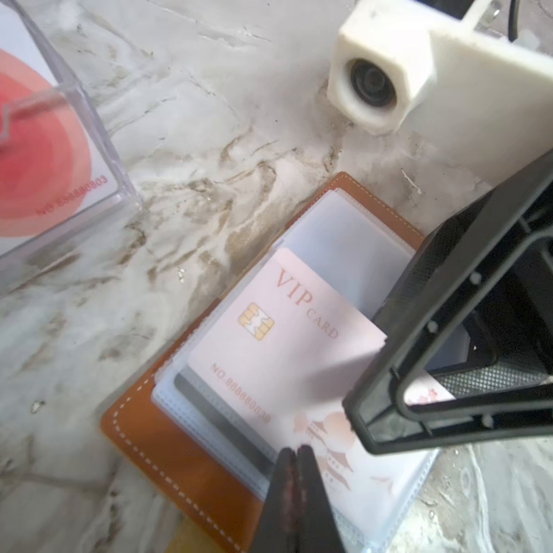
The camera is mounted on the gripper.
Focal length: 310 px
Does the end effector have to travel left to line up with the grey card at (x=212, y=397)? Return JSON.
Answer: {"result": true}
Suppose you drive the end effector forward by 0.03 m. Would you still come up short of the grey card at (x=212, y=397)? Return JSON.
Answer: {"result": false}
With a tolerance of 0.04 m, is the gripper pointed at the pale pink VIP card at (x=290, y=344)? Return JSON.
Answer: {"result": true}
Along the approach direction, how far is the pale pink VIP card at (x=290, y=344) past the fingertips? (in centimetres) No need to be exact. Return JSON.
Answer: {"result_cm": 3}
